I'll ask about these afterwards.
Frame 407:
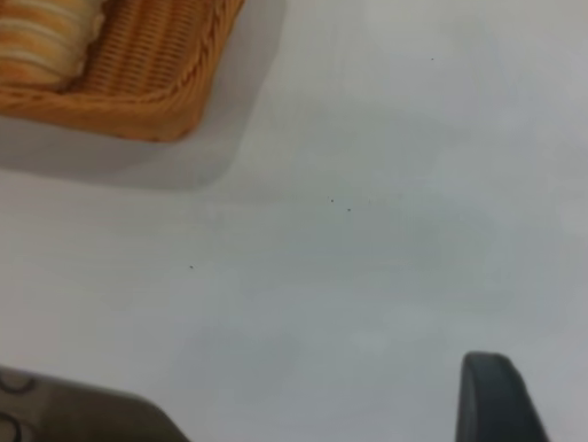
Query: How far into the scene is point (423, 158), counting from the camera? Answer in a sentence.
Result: That's 48 centimeters.
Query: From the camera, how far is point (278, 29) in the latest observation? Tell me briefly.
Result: Roughly 53 centimeters.
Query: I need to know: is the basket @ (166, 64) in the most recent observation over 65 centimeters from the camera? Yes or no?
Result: No
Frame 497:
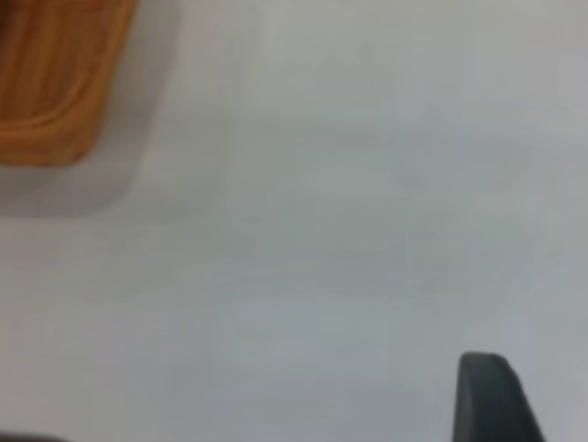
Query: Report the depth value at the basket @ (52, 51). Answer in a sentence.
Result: It's about 50 centimeters away.
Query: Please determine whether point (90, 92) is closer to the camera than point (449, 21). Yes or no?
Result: Yes
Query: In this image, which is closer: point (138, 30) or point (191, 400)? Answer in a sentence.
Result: Point (191, 400) is closer to the camera.
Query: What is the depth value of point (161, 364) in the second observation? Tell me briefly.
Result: Approximately 42 centimeters.
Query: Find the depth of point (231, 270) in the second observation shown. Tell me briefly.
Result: Estimated at 44 centimeters.
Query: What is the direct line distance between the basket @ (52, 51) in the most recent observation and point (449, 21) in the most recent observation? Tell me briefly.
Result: Around 29 centimeters, point to point.
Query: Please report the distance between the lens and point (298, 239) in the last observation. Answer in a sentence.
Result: I'd estimate 45 centimeters.
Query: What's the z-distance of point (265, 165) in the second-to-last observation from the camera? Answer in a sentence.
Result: Its depth is about 48 centimeters.
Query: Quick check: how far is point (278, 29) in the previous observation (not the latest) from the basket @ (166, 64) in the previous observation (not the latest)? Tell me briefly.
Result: Around 9 centimeters.
